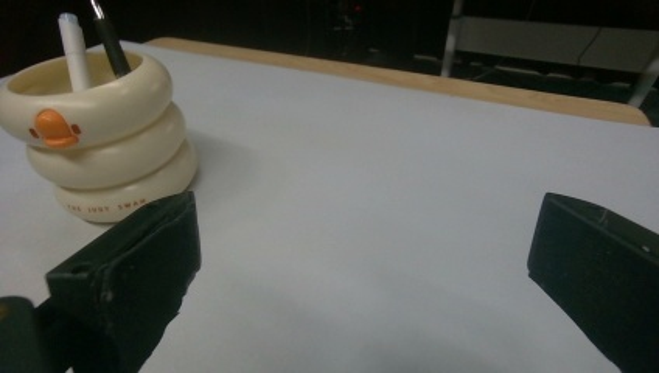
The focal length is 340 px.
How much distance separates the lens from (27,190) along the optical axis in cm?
28.4

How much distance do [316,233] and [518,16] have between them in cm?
162.4

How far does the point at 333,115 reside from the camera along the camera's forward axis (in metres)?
0.36

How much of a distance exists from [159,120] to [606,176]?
34.2cm

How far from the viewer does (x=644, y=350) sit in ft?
0.20

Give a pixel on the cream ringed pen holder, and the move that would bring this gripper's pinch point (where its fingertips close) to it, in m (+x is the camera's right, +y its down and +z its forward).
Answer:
(100,140), offset (-0.146, -0.034, 0.090)

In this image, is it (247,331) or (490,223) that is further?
(490,223)

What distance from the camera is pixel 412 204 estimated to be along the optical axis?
0.829 ft

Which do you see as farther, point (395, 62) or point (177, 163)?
point (395, 62)

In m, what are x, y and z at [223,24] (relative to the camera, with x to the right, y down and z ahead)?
(-0.470, -0.719, 1.492)

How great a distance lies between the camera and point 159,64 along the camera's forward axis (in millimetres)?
238

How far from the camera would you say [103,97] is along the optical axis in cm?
19.7

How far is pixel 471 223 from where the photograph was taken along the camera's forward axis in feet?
0.77

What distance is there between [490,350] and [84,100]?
260mm

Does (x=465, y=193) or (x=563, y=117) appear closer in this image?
(x=465, y=193)

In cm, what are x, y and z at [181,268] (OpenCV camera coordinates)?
(-3.3, 1.9, 7.6)

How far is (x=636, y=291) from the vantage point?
62 mm

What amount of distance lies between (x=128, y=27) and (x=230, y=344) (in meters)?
1.42
